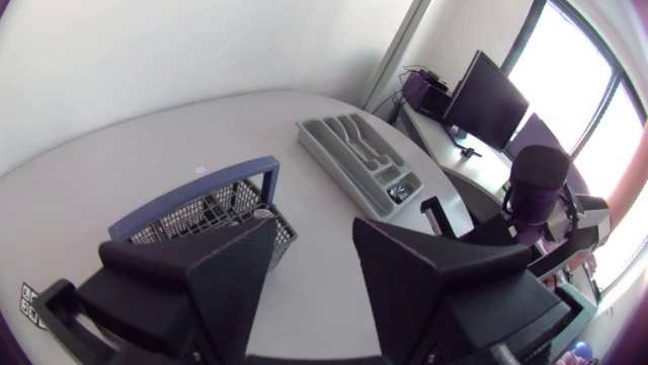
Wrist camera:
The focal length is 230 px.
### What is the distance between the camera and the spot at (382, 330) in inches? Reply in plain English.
I'd estimate 2.7 inches.

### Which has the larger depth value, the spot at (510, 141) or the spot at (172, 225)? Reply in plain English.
I think the spot at (510, 141).

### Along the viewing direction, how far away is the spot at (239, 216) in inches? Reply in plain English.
Estimated at 11.8 inches.

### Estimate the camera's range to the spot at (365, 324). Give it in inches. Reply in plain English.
13.6 inches or so.

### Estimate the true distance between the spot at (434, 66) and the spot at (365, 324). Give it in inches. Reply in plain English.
Somewhere around 85.6 inches.

